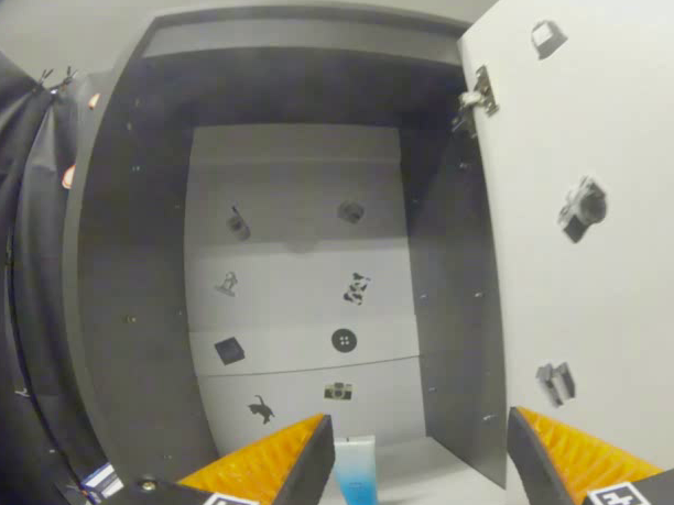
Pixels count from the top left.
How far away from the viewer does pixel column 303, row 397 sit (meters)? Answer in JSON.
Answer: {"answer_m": 0.50}
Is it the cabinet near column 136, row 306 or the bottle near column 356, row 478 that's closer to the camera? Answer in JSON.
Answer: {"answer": "bottle"}
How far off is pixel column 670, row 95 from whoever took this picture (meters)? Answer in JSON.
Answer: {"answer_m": 0.11}
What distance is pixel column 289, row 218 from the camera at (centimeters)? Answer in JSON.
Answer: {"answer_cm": 55}
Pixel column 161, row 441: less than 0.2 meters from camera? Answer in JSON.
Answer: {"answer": false}
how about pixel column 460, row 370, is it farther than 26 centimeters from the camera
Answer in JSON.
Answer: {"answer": true}
